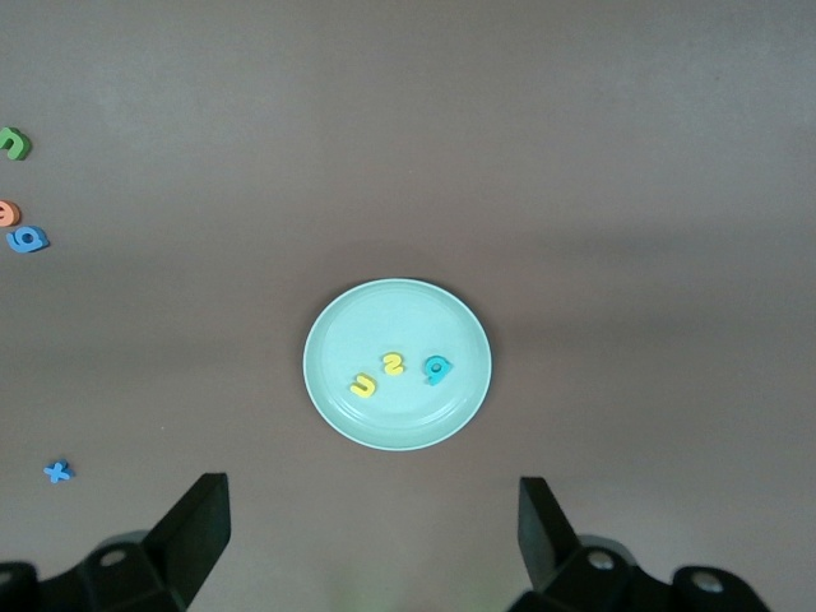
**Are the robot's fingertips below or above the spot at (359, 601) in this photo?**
above

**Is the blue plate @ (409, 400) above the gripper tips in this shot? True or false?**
true

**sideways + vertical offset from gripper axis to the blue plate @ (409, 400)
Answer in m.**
right by 0.013 metres, then down by 0.089 metres

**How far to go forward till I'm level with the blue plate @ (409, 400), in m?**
roughly 0.382 metres

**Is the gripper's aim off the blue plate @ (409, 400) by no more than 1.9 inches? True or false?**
false

